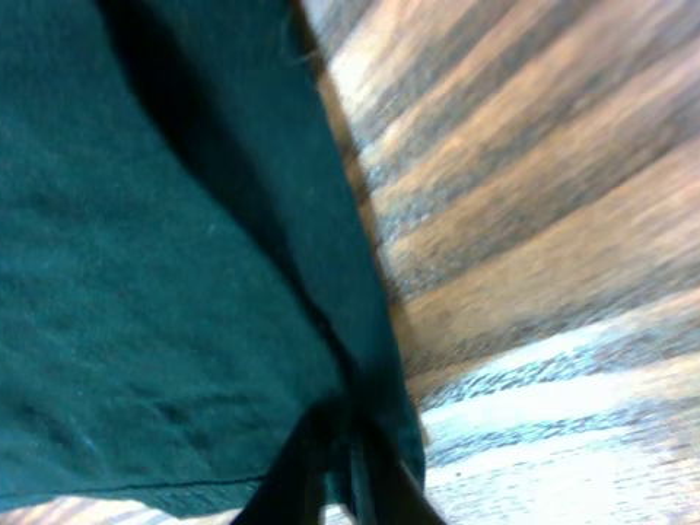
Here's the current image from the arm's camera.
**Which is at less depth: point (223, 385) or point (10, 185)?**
point (10, 185)

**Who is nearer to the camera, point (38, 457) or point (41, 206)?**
point (41, 206)

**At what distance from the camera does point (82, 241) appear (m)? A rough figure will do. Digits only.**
0.08

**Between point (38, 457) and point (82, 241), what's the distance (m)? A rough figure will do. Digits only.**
0.10

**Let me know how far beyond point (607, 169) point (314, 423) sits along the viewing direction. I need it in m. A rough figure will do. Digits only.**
0.04

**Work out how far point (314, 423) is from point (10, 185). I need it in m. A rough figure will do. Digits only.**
0.07

